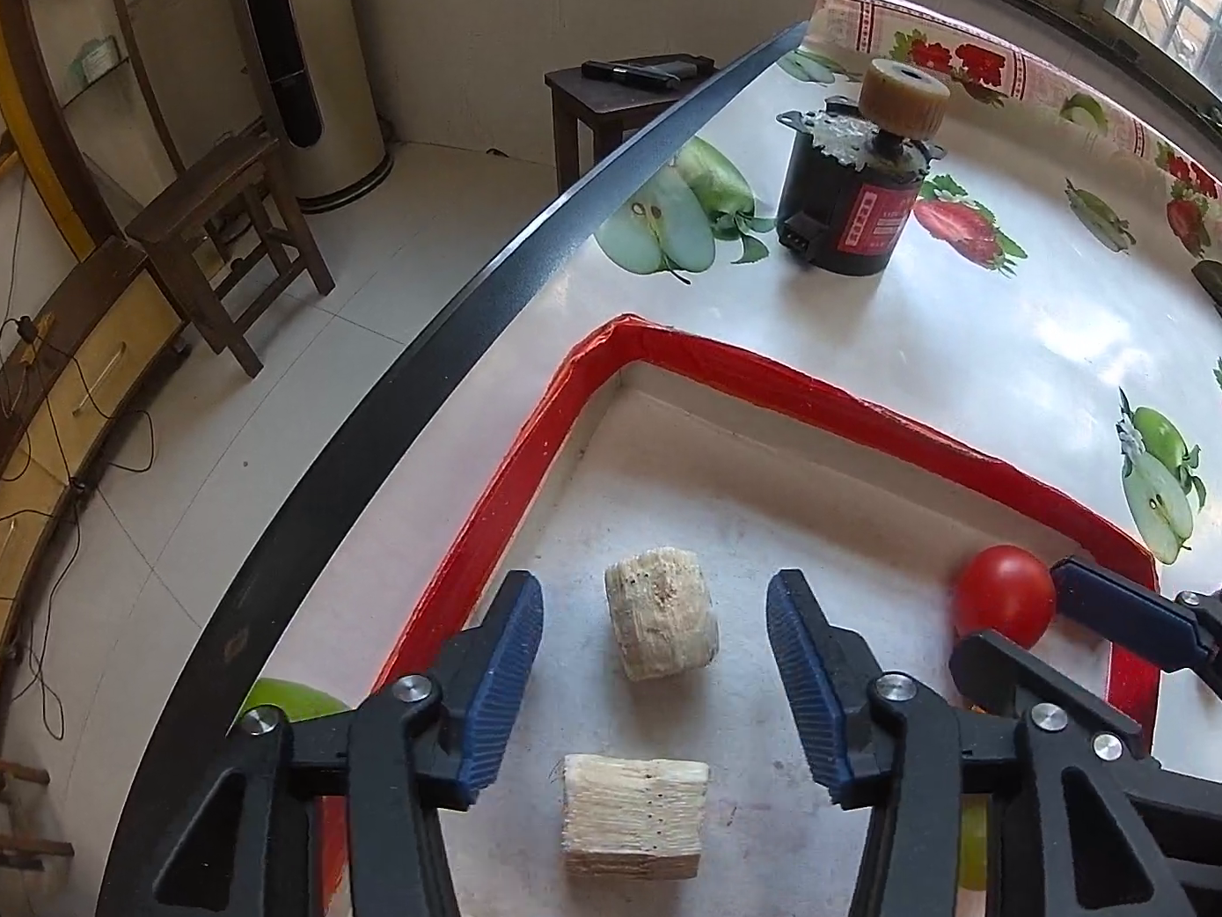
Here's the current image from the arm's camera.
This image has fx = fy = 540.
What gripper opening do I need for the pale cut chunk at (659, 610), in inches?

0.9 in

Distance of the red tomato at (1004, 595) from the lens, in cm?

12.0 cm

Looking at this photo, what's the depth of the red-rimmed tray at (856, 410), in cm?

14.3 cm

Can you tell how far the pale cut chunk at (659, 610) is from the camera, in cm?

11.6 cm

